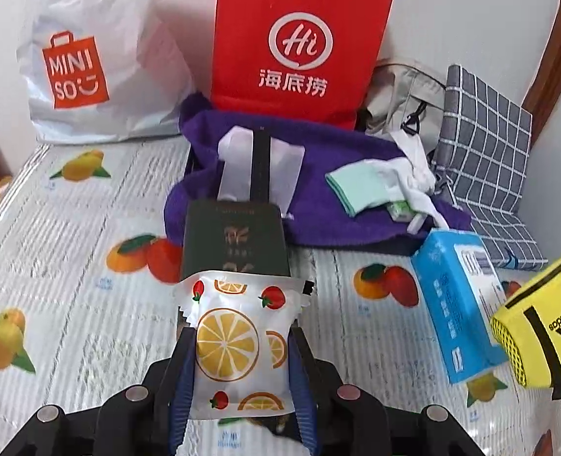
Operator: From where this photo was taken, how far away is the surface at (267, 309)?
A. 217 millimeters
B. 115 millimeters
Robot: B.
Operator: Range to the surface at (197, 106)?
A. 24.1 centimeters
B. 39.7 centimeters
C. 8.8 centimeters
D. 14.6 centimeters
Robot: B.
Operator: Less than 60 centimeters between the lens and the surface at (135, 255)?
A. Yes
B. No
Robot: A.
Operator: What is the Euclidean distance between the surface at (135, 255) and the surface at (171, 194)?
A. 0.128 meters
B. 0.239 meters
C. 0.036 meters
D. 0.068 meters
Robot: D.
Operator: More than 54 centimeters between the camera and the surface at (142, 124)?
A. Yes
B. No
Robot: B.
